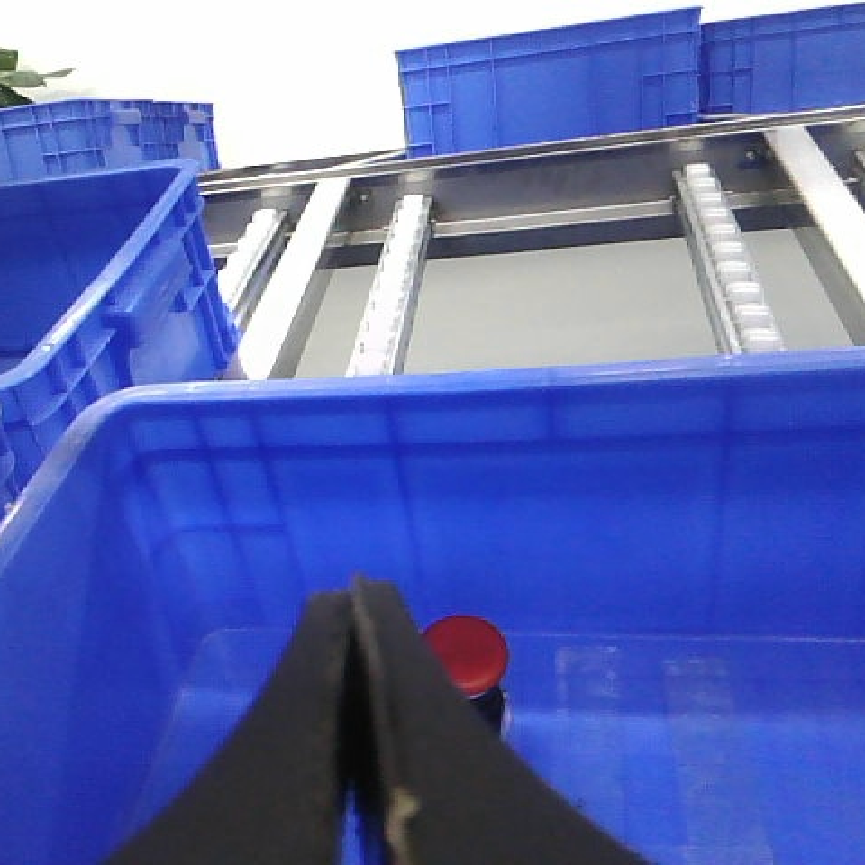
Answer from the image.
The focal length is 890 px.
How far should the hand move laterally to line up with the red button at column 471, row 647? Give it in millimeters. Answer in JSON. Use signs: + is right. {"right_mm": 53}
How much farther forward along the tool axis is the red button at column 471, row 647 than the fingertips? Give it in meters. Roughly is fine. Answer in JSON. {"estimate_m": 0.22}
